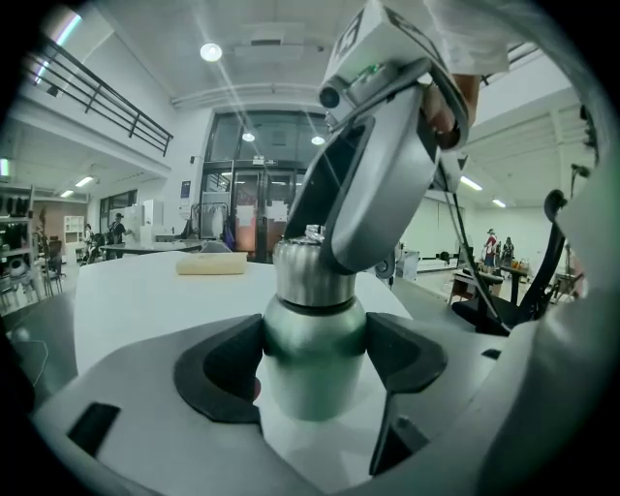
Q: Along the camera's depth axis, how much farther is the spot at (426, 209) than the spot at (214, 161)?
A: Compared with the spot at (214, 161), the spot at (426, 209) is farther from the lens by 0.68 meters.
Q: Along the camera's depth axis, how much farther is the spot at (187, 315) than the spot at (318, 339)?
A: Compared with the spot at (318, 339), the spot at (187, 315) is farther from the lens by 0.14 meters.
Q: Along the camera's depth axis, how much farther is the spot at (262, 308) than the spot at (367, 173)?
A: Compared with the spot at (367, 173), the spot at (262, 308) is farther from the lens by 0.21 meters.
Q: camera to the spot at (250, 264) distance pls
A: The camera is separated from the spot at (250, 264) by 0.54 meters.
